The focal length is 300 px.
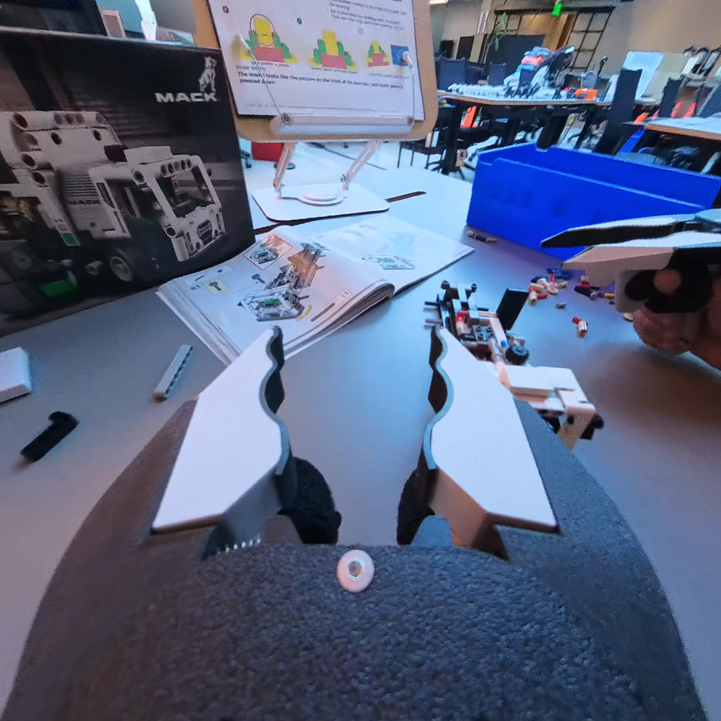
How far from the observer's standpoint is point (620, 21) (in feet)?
15.594

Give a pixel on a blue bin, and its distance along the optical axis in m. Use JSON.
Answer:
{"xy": [577, 199], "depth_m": 0.394}

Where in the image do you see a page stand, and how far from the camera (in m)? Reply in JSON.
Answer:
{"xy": [323, 78], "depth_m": 0.395}

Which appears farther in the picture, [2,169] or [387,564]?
[2,169]

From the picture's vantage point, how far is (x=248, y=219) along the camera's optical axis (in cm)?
36.9

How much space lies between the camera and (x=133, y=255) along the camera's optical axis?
0.990 feet

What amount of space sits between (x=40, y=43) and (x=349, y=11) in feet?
1.216

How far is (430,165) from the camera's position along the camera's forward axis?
10.891ft

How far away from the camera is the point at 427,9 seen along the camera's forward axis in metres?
0.443

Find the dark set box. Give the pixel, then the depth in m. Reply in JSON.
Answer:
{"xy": [109, 175], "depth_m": 0.260}

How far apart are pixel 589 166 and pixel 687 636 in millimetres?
639

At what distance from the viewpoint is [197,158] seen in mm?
299

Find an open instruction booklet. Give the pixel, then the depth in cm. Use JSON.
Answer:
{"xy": [323, 273], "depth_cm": 33.3}

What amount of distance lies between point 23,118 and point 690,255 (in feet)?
1.570

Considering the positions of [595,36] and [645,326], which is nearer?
[645,326]

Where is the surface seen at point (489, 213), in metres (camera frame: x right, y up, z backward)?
(0.207, 0.236, -0.485)

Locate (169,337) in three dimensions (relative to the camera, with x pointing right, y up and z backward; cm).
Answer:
(-17.4, 2.1, -27.6)

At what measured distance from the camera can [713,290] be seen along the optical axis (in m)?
0.237

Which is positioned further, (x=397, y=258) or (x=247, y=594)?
(x=397, y=258)

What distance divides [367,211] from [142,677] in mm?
579

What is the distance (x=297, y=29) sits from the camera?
37.3 cm
